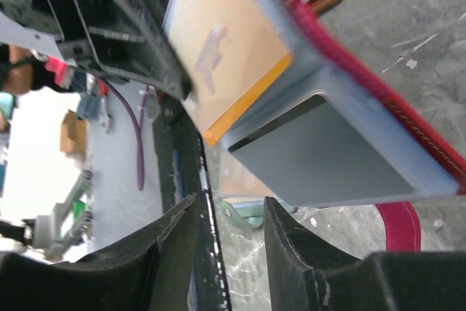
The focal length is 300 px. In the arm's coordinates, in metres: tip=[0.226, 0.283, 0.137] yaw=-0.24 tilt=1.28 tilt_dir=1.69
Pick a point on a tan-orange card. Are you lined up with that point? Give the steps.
Tan-orange card: pixel (235, 55)
Going straight down, the gripper lands at: (360, 214)
Gap right in the image: about 0.038 m, after correcting for the viewing angle (in raw pixels, the point is left of the landing spot)
Gap up in the image: about 0.051 m
Image right, in the arm's axes = (cos(yaw), sin(yaw)) = (cos(-0.24), sin(-0.24)) = (0.971, -0.238)
Image up, in the arm's axes = (-sin(yaw), cos(yaw)) = (0.238, 0.971)
Move = gap right * image right + gap up * image up = 0.038 * (0.971, -0.238) + 0.051 * (0.238, 0.971) = (0.049, 0.040) m
Goal = tip + move = (0.226, 0.283) + (0.049, 0.040) = (0.275, 0.323) m
Length of the move = sqrt(0.049^2 + 0.040^2) = 0.063 m
Lined up (within 0.02 m)? 0.063 >= 0.02, so no
